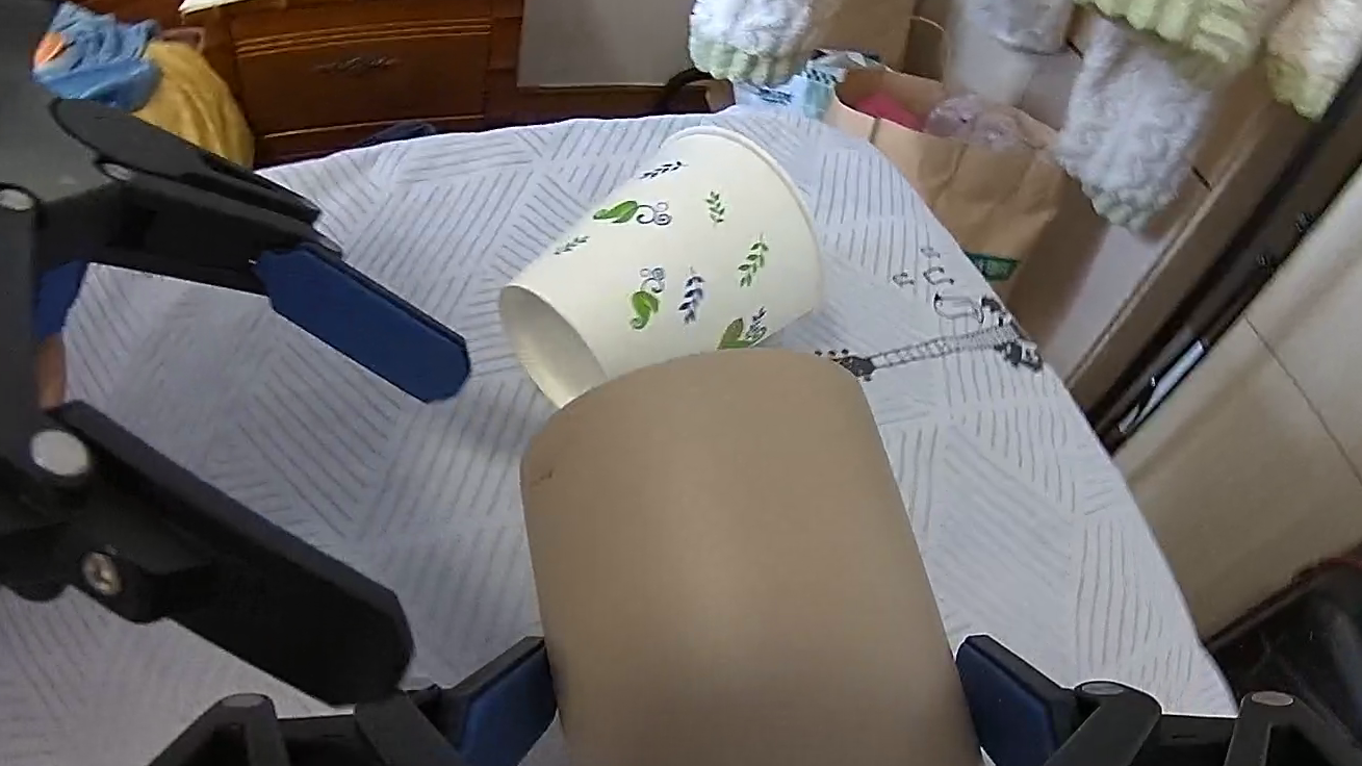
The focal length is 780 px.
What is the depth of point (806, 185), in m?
0.317
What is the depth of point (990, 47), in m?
1.051
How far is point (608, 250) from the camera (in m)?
0.198
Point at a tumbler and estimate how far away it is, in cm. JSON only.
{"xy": [735, 583], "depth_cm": 11.0}
